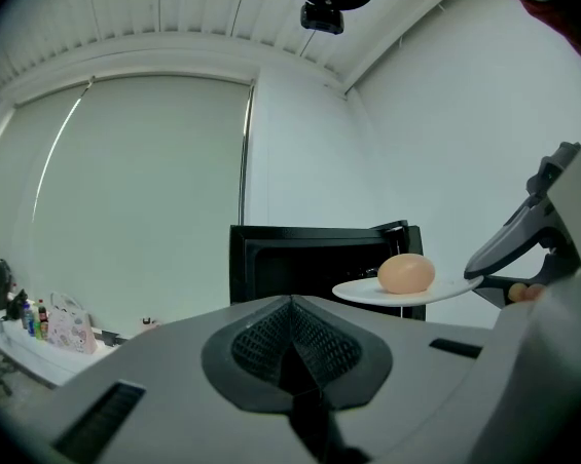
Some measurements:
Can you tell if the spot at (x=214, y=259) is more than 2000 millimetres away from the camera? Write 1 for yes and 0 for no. 0
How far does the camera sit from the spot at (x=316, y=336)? The spot at (x=316, y=336) sits about 84 millimetres away.
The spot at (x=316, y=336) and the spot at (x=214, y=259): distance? Roughly 958 millimetres in a straight line.
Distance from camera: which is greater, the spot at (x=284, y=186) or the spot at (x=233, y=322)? The spot at (x=284, y=186), it's more distant.
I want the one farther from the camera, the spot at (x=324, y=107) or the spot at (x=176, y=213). The more distant is the spot at (x=324, y=107).
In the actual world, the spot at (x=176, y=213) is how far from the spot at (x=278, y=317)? Around 1045 millimetres.
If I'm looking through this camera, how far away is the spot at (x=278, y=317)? About 94 millimetres from the camera.
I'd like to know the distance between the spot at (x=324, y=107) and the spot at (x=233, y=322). Around 1674 millimetres.
